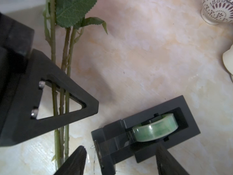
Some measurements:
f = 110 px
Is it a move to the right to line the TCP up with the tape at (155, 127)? yes
